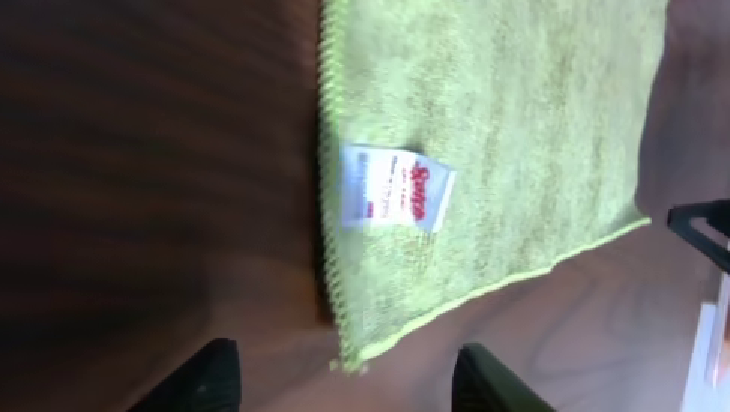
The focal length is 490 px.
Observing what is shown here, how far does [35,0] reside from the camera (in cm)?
7.1

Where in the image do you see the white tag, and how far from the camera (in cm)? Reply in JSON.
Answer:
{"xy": [398, 188], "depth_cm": 14.2}

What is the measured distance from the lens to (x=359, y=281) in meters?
0.135

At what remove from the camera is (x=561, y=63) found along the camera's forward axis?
225 mm

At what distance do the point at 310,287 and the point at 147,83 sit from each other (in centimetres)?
6.4

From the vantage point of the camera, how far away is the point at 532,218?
0.228 meters

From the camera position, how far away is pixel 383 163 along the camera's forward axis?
13.6 centimetres

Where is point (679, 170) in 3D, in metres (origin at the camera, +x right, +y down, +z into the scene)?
(0.312, -0.035, 0.495)

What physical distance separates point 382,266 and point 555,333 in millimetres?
182

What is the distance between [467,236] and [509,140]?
46mm

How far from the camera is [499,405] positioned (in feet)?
0.229

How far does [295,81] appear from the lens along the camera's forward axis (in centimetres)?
11.1

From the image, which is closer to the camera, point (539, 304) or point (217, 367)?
point (217, 367)

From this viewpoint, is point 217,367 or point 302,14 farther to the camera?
point 302,14

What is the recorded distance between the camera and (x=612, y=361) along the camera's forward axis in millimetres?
406

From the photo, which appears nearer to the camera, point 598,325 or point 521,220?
point 521,220

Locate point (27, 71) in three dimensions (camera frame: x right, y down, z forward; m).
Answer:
(-0.052, -0.021, 0.072)
